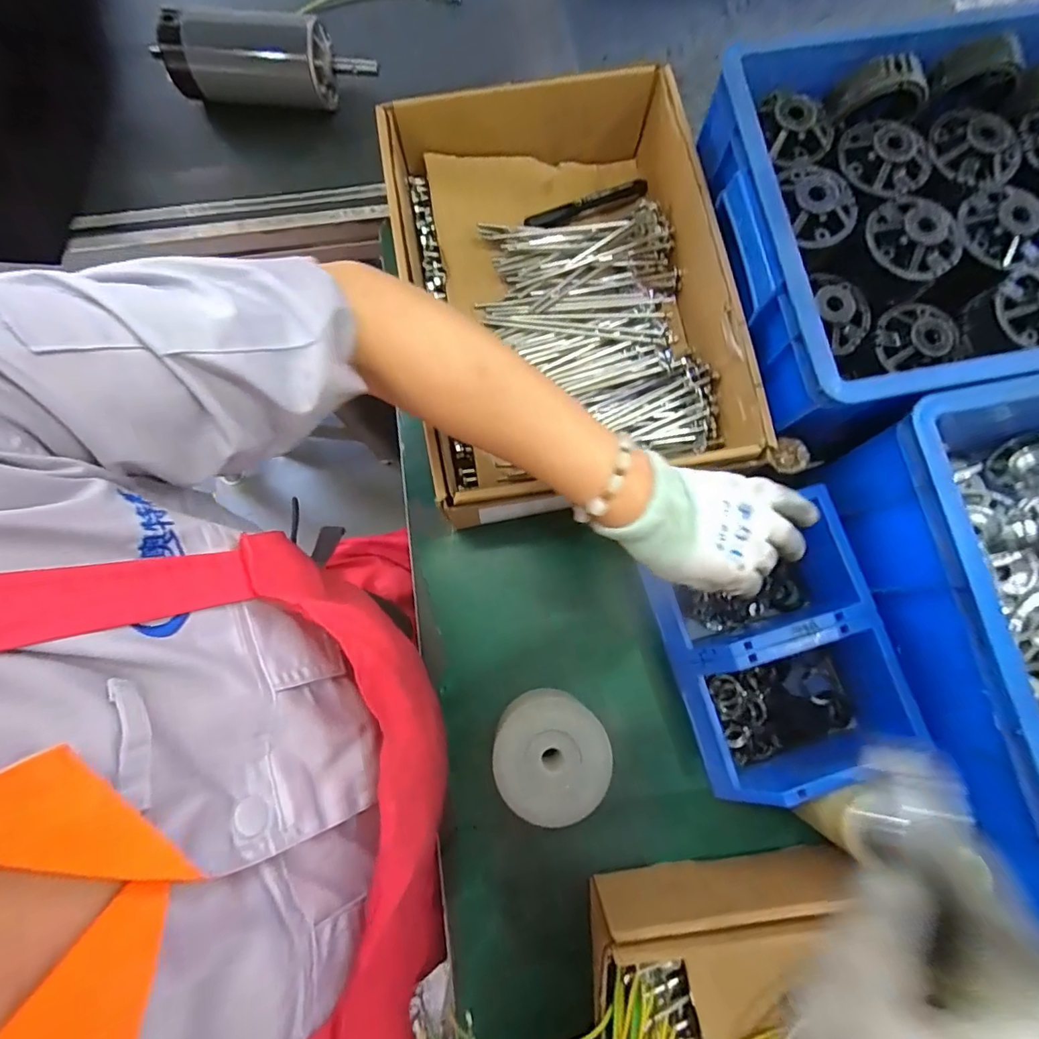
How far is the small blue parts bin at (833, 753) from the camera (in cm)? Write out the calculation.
Edge pixels: (694, 737), (901, 669)
Physical size ≈ 17.4 cm
Size in pixels = sqrt((901 - 694)^2 + (737 - 669)^2) = 218 px
Focal length ≈ 510 px
Depth = focal length * physical size / size in pixels = 510 * 17.4 / 218 = 40.7 cm
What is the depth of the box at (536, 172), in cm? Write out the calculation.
Edge pixels: (474, 88), (560, 506)
Physical size ≈ 38.2 cm
Size in pixels = sqrt((560 - 474)^2 + (506 - 88)^2) = 427 px
Depth = focal length * physical size / size in pixels = 510 * 38.2 / 427 = 45.6 cm
